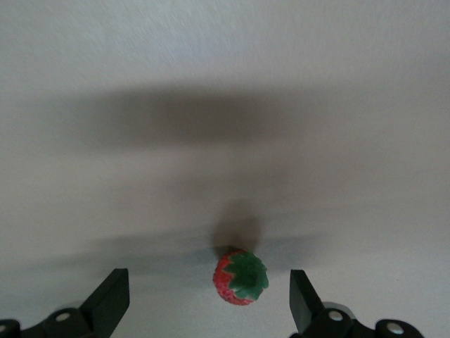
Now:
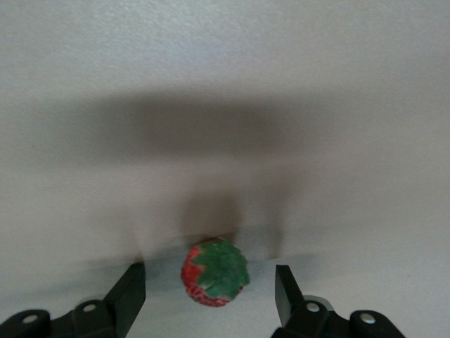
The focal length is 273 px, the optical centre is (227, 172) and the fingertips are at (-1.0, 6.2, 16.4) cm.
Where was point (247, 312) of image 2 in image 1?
[260, 307]
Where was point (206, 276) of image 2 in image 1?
[236, 282]
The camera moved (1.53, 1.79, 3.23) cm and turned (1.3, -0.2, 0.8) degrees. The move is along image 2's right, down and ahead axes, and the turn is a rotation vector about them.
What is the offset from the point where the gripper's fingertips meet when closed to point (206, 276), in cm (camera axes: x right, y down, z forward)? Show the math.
In image 1: (236, 282)
Lens distortion: small
With the camera's turn undone = (236, 282) rotated by (-1.3, 0.2, -0.8) degrees = (239, 289)
Parallax in x = 239 - 206 = 33 px
Pixels from centre = 239 - 227 = 12 px
Depth = (focal length · move right - pixels from centre · move ahead) / parallax = (273 · 1.53 - 12 · 3.23) / 33 = (417.69 - 38.76) / 33 = 378.93 / 33 = 11.5 cm
Right of the camera = (x - centre x) · depth / focal length = (206 - 227) · 11.5 / 273 = -0.9 cm
Down from the camera = (y - centre y) · depth / focal length = (276 - 172) · 11.5 / 273 = 4.4 cm
From the fingertips = (right, down, depth) - fingertips = (-0.9, 4.4, 11.5) - (-1.0, 6.2, 16.4) = (0.1, -1.8, -4.9) cm
Between the fingers? no
